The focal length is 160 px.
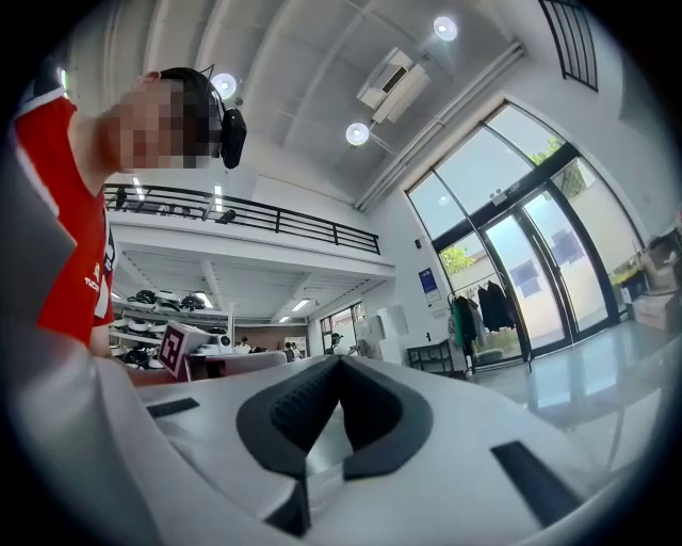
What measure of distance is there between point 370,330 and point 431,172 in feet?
13.780

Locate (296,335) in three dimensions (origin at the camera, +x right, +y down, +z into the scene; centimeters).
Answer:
(-178.6, 266.8, 631.5)

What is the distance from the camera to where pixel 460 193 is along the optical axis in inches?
108.96

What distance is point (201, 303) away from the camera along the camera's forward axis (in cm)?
178.9

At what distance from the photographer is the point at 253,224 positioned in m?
2.708

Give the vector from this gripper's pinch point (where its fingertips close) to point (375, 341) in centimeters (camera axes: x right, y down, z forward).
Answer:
(83.1, 157.0, 337.5)

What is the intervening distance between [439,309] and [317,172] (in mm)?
4641

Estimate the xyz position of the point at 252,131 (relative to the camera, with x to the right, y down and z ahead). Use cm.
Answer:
(-239.3, -380.9, 324.2)

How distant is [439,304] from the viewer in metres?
2.726

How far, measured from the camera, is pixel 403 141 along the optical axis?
11.338ft

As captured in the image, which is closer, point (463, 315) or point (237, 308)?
point (463, 315)

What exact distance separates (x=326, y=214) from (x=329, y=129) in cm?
238.0

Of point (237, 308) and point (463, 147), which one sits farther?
point (237, 308)

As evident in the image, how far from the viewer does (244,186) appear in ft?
15.027

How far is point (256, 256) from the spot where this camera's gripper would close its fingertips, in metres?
2.483

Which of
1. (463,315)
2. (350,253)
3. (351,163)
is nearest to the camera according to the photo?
(463,315)

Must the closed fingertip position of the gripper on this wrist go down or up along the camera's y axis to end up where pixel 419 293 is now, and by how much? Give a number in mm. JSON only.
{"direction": "down", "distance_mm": 414}

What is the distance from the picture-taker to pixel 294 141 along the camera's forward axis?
141.62 inches

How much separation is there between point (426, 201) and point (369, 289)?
2.747 meters

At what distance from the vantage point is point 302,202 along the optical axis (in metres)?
3.640

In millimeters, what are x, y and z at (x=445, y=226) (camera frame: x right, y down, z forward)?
(2305, -969, 3065)

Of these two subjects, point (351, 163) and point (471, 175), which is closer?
point (471, 175)

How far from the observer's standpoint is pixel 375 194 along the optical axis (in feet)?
13.722

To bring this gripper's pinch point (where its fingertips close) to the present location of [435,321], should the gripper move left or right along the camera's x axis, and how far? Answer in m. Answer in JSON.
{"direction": "right", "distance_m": 1.822}

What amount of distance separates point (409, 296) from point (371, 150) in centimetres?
421.9

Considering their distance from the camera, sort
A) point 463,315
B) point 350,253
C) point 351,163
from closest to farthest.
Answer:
point 463,315 < point 350,253 < point 351,163

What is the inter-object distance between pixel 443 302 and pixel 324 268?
2298 millimetres
